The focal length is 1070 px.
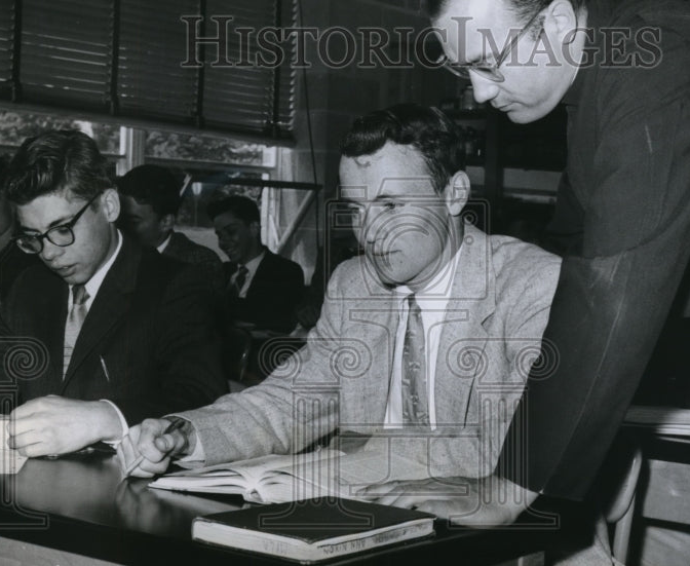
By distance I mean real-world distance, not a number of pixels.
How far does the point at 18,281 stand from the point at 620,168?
1.42m

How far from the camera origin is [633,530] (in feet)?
6.57

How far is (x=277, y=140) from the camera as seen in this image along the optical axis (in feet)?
11.4

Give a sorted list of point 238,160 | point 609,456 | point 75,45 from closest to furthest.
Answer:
1. point 609,456
2. point 75,45
3. point 238,160

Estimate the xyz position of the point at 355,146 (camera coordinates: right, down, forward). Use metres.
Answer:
(0.02, -0.24, 1.90)

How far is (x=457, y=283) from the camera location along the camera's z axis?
1.83m

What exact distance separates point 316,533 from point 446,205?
887 mm

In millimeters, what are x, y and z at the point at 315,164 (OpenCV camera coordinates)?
(-95, -387, 3522)

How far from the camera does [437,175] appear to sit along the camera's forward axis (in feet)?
6.25

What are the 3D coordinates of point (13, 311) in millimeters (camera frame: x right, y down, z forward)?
(-704, 61, 2332)

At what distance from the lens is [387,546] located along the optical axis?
116 centimetres

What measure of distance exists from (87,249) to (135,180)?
865 millimetres

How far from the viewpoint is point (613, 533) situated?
176cm

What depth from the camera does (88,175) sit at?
2.33 metres

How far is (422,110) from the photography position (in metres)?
1.89

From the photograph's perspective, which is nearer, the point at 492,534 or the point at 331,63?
the point at 492,534

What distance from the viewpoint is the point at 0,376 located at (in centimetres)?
232

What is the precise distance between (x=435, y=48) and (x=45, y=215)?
1709mm

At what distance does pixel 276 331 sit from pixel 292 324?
5 centimetres

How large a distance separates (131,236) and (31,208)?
0.81ft

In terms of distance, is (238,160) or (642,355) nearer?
(642,355)

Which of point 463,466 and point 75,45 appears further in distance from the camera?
point 75,45

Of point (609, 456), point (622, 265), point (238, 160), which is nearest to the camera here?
point (622, 265)
